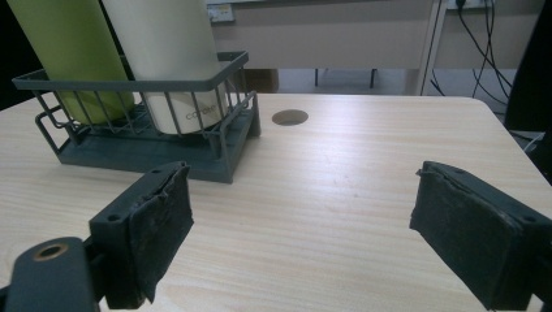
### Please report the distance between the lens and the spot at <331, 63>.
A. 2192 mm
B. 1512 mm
B

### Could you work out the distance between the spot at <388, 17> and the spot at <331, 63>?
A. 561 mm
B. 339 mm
B

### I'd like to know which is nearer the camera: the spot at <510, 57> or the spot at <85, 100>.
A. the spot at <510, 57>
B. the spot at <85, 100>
B

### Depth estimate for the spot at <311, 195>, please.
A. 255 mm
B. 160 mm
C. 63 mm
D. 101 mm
A

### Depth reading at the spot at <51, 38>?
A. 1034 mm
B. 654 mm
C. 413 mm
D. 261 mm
D

